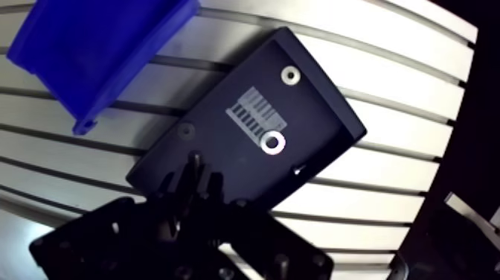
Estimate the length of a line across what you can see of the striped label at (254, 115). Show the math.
Physical size ~ 4.1 cm
Edges: (239, 98), (267, 130)
Apparent size = sqrt((267 - 239)**2 + (130 - 98)**2) = 43 px
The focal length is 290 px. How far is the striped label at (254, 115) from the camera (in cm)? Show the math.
Distance from the camera = focal length * physical size / apparent size = 290 * 4.1 / 43 = 27.7 cm
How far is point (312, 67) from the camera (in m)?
0.229
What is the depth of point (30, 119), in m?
0.269
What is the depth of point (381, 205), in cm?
32.4
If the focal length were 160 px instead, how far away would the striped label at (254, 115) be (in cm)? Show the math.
Distance from the camera = focal length * physical size / apparent size = 160 * 4.1 / 43 = 15.3 cm
